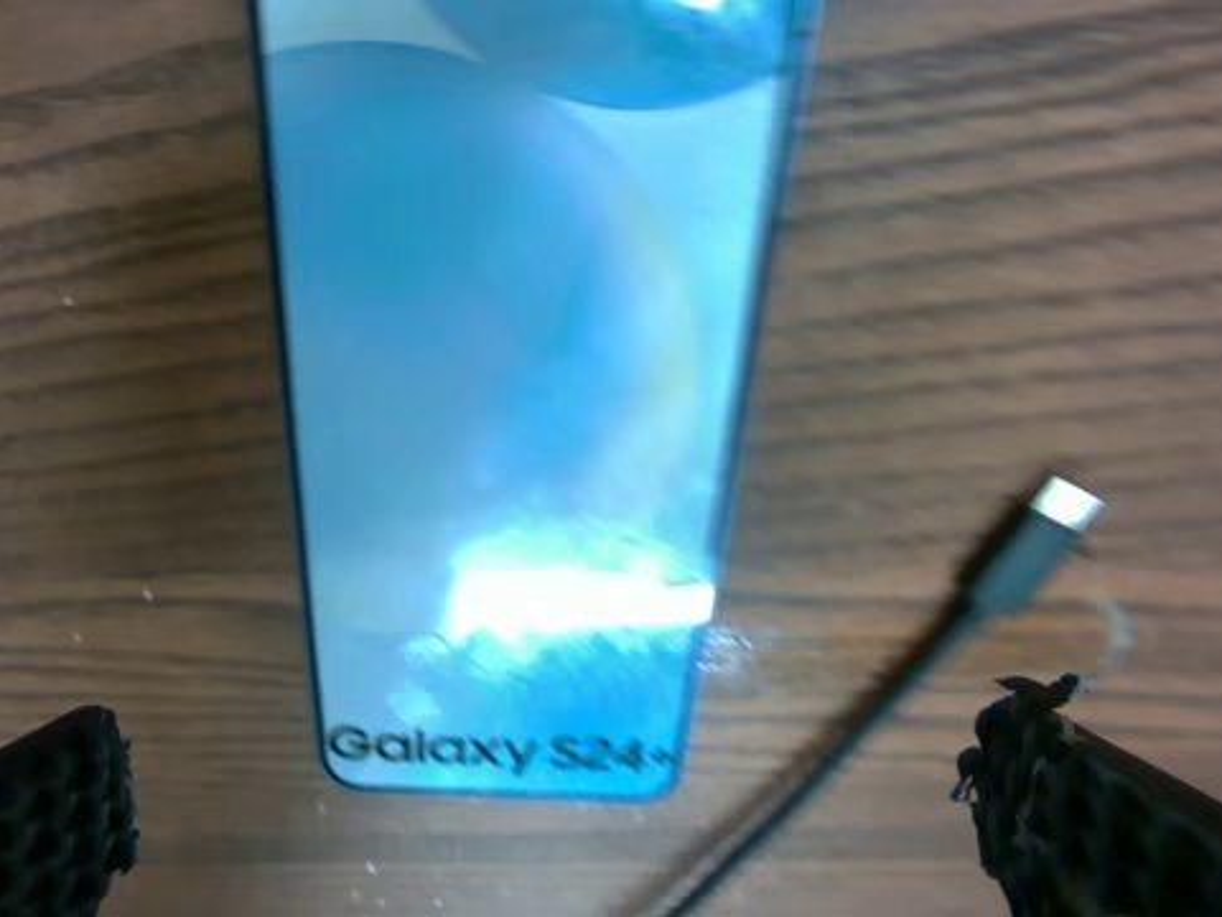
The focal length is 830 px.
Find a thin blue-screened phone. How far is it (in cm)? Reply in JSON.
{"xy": [523, 143], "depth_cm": 11.7}
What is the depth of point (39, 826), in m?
0.075
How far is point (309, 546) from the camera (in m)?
0.148
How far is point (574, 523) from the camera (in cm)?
14.4
